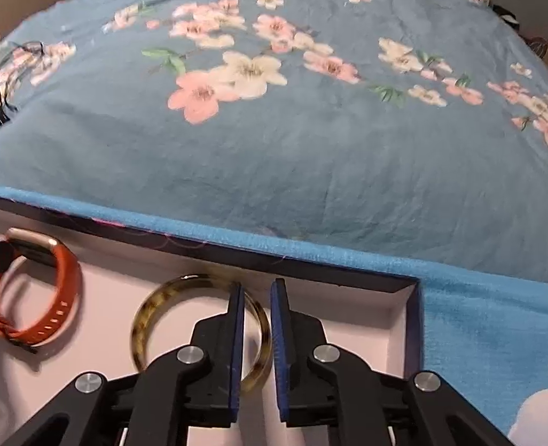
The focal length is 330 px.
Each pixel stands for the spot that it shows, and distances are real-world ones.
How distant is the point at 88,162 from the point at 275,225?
0.722ft

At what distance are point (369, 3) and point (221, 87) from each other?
2.063ft

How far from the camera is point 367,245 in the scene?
0.293 metres

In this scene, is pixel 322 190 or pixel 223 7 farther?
pixel 223 7

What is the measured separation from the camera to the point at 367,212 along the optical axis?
0.967 ft

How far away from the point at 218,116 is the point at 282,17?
372 millimetres

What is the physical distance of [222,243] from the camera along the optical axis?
0.135 metres

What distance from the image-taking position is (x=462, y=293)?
0.143m

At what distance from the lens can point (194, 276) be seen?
0.150 metres

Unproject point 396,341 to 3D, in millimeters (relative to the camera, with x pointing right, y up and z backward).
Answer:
(54, -52, -130)

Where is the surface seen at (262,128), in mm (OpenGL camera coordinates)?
(-11, 95, -322)

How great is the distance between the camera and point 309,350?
79 mm

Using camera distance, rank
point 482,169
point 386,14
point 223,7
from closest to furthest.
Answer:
point 482,169
point 223,7
point 386,14

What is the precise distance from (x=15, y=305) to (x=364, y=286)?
0.186 meters

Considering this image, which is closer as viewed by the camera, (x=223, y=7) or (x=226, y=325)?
(x=226, y=325)

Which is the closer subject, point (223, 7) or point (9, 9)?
point (223, 7)

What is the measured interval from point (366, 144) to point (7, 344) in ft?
1.101

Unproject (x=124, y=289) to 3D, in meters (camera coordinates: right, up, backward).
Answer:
(-0.075, -0.034, -0.151)

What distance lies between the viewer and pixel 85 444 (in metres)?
0.042

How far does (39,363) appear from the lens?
123mm

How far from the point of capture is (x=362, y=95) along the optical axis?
0.381 meters

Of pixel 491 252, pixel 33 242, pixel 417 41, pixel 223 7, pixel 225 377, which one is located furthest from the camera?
pixel 417 41

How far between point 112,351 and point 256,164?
22.0 cm
